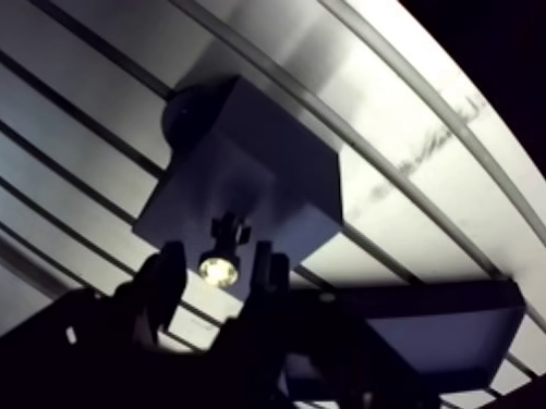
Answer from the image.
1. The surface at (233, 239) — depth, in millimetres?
181 mm.
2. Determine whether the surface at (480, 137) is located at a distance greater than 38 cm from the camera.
No.
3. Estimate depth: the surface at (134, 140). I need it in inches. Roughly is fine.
10 in.
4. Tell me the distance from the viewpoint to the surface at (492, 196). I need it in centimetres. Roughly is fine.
25 cm.
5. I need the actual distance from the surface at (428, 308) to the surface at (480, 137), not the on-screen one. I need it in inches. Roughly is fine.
5 in.
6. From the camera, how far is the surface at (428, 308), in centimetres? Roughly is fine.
28 cm.
